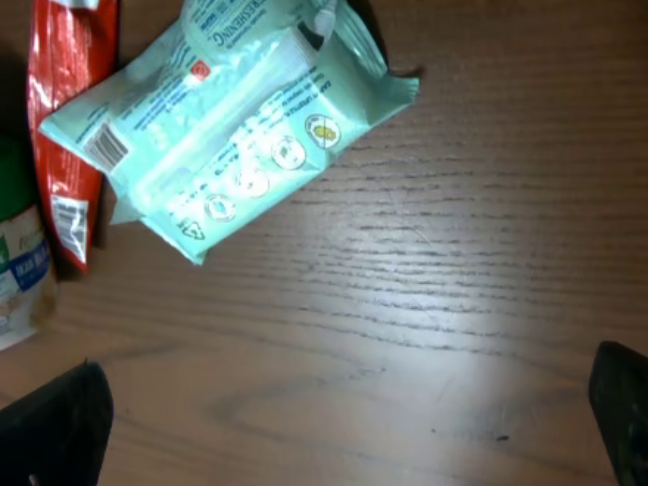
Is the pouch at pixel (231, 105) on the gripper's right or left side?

left

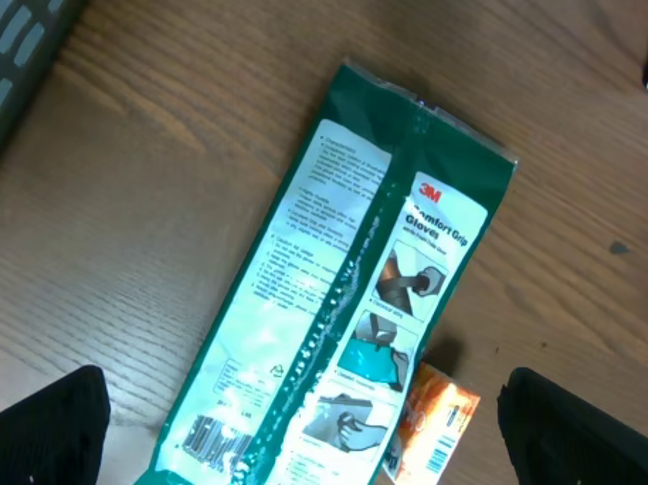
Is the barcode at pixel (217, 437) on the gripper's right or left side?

left

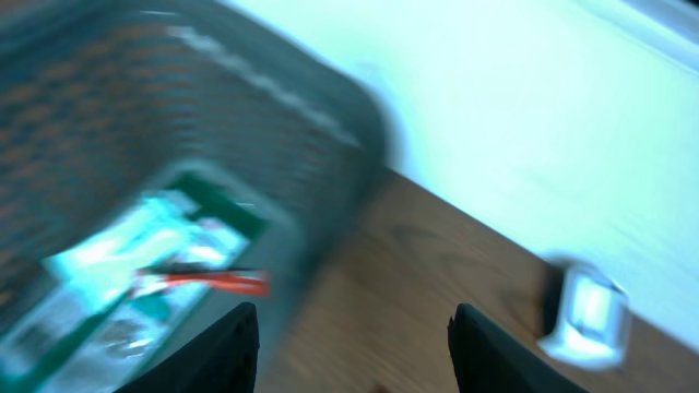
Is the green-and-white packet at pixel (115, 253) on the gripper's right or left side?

left

